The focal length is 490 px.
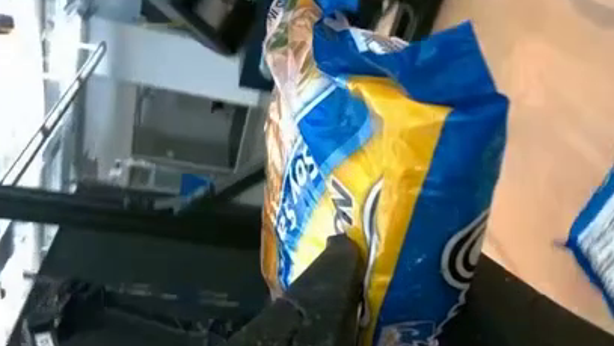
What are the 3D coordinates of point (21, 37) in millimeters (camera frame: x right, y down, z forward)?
(-2383, -1140, 4219)

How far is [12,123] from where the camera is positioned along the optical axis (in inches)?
168.78

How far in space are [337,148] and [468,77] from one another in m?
0.031

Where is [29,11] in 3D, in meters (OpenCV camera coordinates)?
(-2.288, -1.336, 4.153)

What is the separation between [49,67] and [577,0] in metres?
4.788

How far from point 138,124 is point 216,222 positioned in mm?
4199

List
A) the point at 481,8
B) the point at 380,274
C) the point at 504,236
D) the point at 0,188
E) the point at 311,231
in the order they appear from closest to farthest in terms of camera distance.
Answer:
the point at 380,274
the point at 311,231
the point at 504,236
the point at 481,8
the point at 0,188

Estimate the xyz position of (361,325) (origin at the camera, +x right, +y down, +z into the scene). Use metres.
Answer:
(0.009, 0.026, 0.083)

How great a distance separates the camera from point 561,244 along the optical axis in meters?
0.297

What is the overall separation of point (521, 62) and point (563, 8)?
5.1 centimetres

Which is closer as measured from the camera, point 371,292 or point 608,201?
point 371,292

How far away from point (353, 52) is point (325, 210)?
0.034m

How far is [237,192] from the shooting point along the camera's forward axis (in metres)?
0.615

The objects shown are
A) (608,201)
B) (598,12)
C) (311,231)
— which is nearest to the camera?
(311,231)

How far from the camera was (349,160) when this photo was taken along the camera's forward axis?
9.3 centimetres

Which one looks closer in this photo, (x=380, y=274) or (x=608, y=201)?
(x=380, y=274)

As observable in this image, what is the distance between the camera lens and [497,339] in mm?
63

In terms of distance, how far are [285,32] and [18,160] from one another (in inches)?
192.37

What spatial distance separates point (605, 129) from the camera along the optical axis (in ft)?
0.909

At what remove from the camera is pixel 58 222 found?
23.50 inches

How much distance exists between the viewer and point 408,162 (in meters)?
0.073

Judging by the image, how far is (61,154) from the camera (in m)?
4.503

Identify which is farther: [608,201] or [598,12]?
[598,12]
